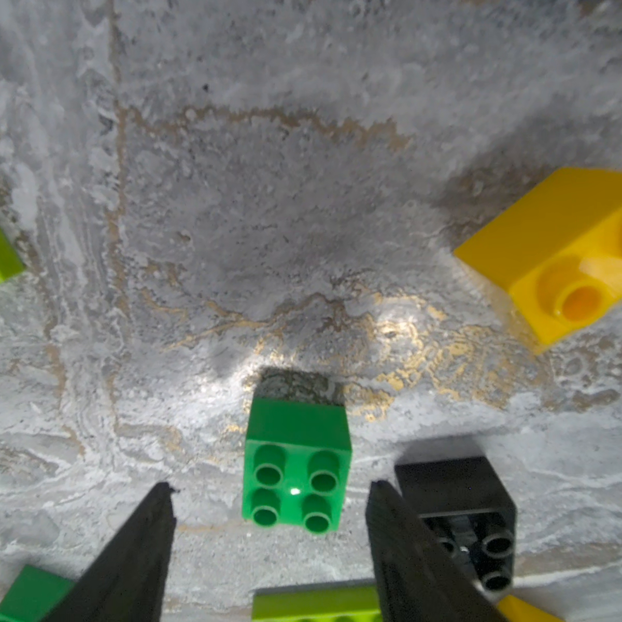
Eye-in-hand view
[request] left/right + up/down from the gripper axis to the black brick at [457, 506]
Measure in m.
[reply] 0.056 m right and 0.013 m down.
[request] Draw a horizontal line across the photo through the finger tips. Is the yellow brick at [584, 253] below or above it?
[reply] Above.
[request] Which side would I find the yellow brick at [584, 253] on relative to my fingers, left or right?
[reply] Right.
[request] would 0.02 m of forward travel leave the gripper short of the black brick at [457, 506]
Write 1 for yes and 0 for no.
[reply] 0
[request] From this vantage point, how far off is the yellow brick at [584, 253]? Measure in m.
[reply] 0.067 m.
